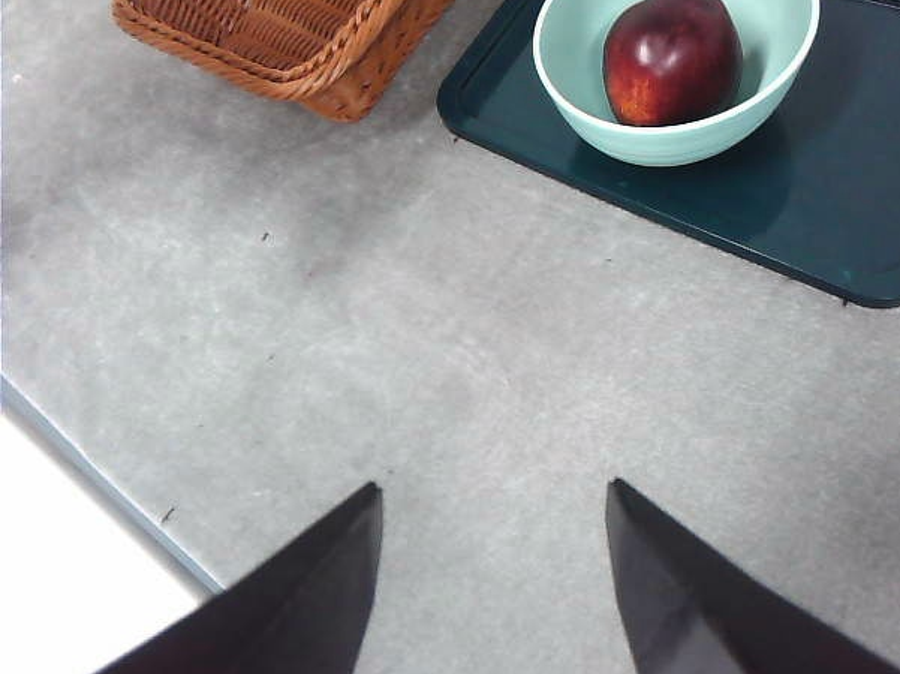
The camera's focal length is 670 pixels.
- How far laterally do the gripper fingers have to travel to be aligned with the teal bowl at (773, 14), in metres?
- right by 0.129 metres
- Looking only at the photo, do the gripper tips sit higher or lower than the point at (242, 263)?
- lower
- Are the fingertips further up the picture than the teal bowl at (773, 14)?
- no
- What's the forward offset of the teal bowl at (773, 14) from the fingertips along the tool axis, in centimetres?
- 24.1 centimetres
